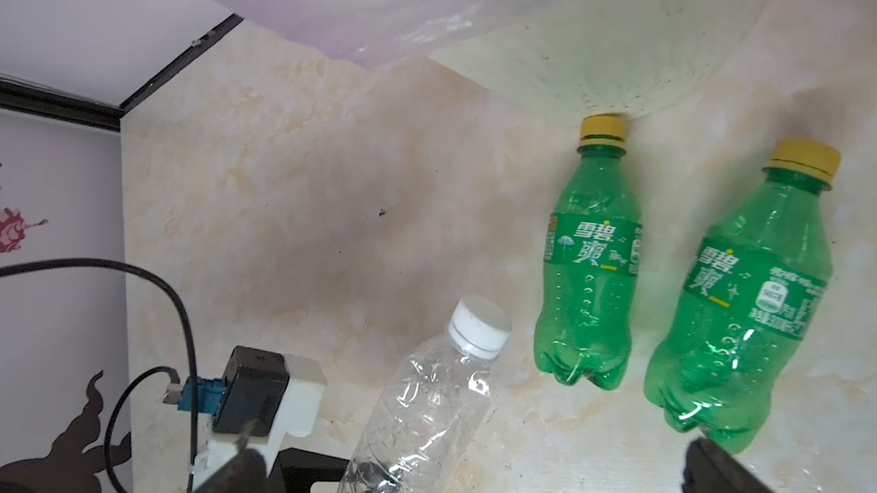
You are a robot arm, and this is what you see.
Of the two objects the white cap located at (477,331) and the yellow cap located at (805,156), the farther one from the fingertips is the yellow cap.
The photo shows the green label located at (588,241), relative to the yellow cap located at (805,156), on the left.
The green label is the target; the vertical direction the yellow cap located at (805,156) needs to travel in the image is down.
